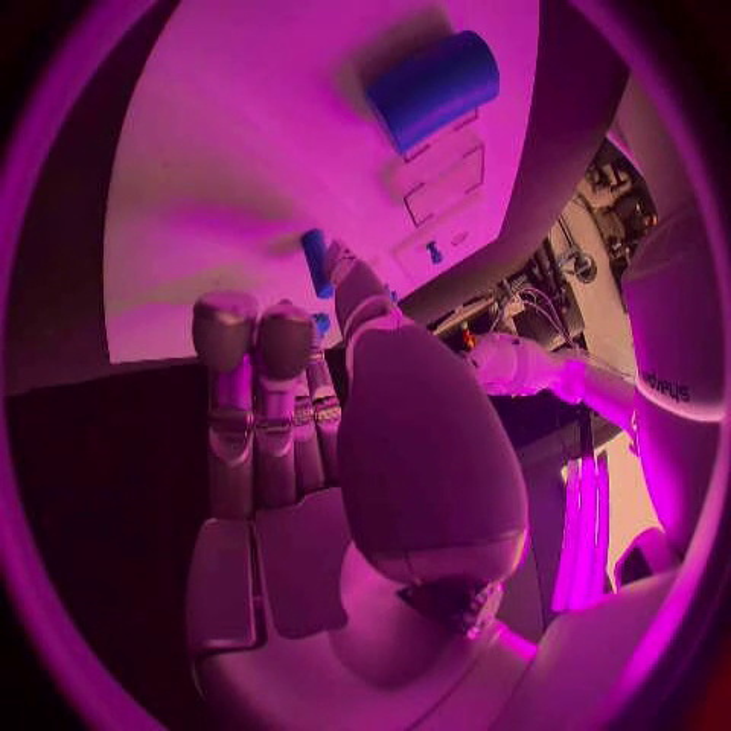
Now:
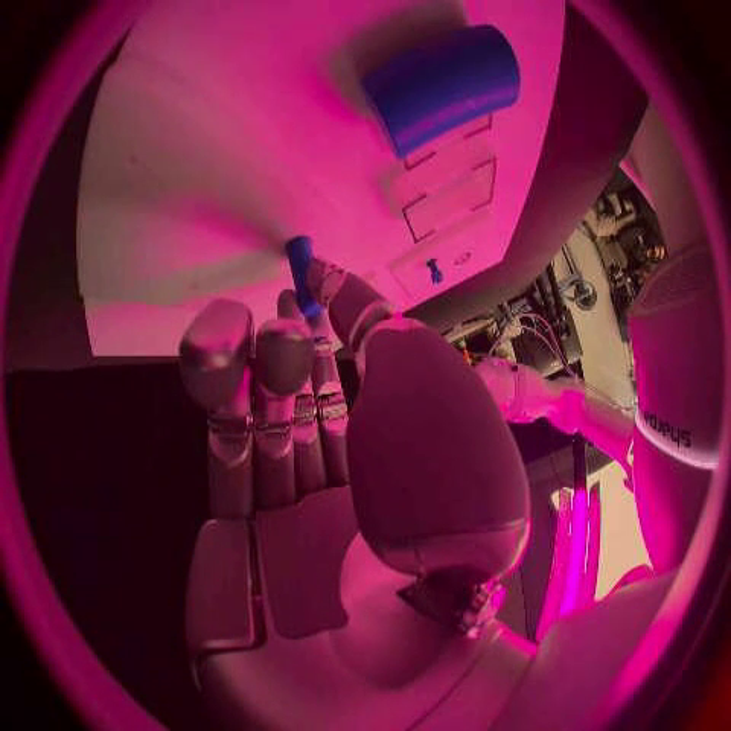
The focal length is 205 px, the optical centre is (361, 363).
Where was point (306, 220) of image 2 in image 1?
[318, 213]
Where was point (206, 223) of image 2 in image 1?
[229, 221]
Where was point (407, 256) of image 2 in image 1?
[408, 240]
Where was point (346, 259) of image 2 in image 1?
[354, 246]
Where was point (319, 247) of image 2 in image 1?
[330, 237]
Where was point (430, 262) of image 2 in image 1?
[429, 245]
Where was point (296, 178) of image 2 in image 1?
[309, 177]
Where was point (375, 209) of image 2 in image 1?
[378, 199]
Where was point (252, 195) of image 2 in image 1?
[271, 194]
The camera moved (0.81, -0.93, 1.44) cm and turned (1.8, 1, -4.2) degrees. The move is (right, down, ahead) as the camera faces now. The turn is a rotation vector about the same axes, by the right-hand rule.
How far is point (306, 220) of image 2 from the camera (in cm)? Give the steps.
Match in image 1: (318, 213)
Lens distortion: too large to triangulate
Estimated depth: about 11.4 cm
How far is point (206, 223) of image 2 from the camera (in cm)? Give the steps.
Match in image 1: (229, 221)
Lens distortion: too large to triangulate
Estimated depth: about 8.0 cm
